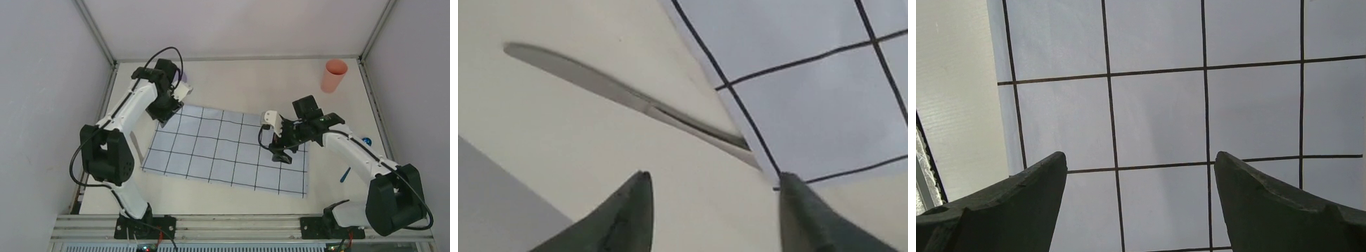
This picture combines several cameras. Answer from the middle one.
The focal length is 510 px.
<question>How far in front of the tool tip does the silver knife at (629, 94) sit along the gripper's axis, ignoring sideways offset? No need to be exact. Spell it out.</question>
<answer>thirteen centimetres</answer>
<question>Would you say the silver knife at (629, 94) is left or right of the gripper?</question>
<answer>left</answer>
